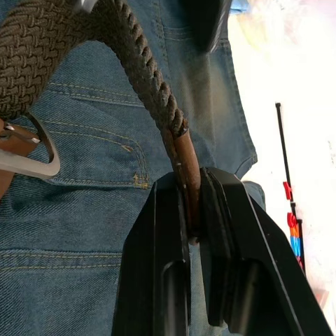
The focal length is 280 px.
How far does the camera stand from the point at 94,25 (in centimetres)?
9.3

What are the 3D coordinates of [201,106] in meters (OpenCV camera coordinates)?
(0.040, -0.075, 0.333)

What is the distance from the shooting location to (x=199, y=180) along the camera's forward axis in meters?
0.080

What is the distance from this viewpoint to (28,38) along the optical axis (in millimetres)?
89

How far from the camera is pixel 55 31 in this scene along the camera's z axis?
9.2cm

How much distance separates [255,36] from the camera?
557mm

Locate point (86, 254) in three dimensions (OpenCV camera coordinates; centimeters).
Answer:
(-5.2, 5.4, 17.3)

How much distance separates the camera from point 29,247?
14.7 cm

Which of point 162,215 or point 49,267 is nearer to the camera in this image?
point 162,215

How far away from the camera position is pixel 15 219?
0.145 metres

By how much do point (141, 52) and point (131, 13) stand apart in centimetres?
1.3

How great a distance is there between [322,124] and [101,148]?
58.4 centimetres

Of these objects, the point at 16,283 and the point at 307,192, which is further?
the point at 307,192

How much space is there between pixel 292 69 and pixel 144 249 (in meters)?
0.705

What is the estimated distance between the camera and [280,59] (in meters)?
0.658

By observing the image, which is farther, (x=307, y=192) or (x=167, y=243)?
(x=307, y=192)

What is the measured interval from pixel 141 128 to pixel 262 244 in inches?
7.75
